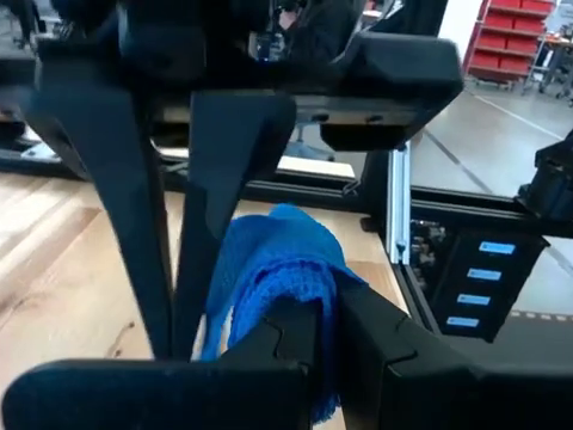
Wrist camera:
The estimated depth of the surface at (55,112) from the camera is 0.101 m.
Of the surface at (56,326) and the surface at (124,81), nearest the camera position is the surface at (124,81).
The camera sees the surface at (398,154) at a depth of 0.443 m.
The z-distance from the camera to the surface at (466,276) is 0.527 m.
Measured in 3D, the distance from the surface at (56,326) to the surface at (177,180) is 0.244 m.
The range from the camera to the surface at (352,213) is 0.498 m.
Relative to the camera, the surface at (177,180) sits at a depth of 0.486 m.
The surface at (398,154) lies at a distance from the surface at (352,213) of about 0.096 m.
